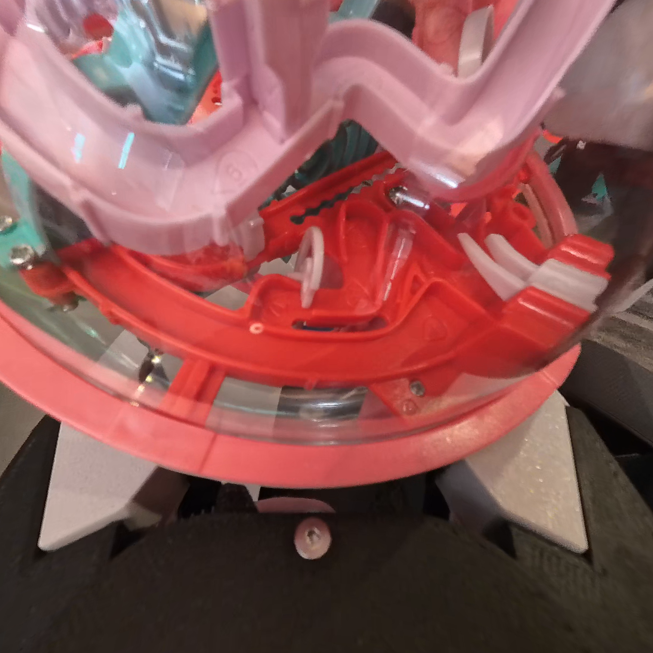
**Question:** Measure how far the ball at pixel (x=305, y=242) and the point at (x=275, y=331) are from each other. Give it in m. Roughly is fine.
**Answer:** Around 0.02 m

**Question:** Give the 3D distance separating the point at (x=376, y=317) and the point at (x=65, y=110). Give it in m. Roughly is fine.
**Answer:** Around 0.06 m

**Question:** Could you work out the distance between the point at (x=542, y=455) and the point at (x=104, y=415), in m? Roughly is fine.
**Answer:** Around 0.09 m

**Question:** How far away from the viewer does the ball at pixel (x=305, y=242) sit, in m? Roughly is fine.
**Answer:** Around 0.06 m

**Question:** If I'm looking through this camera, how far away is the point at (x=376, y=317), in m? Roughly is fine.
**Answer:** Around 0.06 m

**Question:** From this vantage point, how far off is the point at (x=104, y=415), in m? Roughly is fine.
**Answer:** Around 0.05 m

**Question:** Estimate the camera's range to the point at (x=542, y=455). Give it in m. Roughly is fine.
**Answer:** Around 0.07 m

